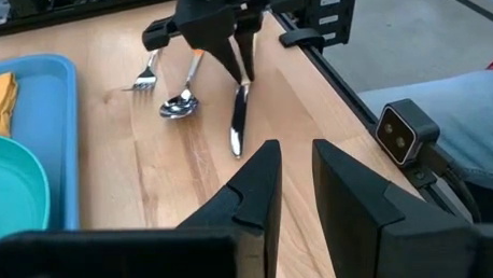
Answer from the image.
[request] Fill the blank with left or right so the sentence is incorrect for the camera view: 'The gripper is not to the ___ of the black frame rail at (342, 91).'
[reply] left
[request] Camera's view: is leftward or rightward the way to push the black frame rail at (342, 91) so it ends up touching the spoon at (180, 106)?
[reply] leftward
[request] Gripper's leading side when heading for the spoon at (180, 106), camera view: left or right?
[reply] left
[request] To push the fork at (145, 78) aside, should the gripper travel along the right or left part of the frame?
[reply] left
